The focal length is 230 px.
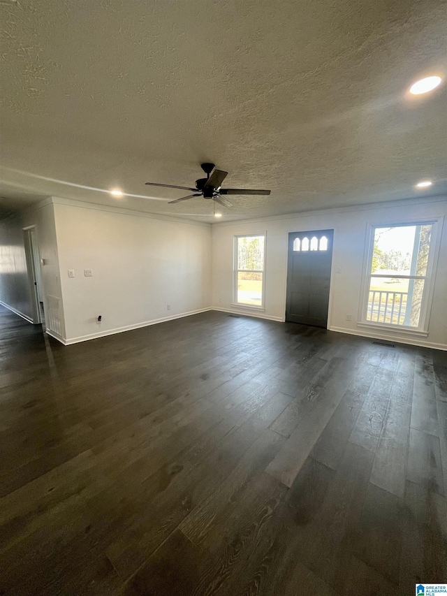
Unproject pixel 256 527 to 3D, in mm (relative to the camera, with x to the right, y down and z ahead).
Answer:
(183, 1270, 1286)

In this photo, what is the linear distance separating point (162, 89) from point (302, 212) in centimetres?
422

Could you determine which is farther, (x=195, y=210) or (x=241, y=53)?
(x=195, y=210)

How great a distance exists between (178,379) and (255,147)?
104 inches

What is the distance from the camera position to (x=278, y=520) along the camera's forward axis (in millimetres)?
1327

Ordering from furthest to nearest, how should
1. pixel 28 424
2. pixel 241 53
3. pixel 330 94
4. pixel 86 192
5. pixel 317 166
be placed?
pixel 86 192 > pixel 317 166 > pixel 28 424 > pixel 330 94 > pixel 241 53

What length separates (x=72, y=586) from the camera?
1.04 metres

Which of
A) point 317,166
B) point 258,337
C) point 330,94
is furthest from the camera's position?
point 258,337

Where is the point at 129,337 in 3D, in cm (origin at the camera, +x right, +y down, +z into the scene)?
(-180, 75, 446)

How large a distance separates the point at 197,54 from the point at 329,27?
0.63 meters

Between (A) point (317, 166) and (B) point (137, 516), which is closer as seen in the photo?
(B) point (137, 516)

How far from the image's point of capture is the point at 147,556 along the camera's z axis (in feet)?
3.81

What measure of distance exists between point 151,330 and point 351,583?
4379 millimetres

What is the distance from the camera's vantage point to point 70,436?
1956 millimetres

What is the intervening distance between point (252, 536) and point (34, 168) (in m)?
3.81

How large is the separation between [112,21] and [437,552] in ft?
9.67

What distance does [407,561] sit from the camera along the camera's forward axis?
114cm

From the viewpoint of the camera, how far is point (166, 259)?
5.50 m

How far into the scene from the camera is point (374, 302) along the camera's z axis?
455 cm

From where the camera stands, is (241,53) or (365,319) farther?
(365,319)

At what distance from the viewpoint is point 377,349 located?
3.91 metres

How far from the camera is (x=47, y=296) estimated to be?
14.7 ft

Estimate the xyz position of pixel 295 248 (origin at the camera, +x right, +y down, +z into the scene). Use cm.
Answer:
(163, -113, 529)
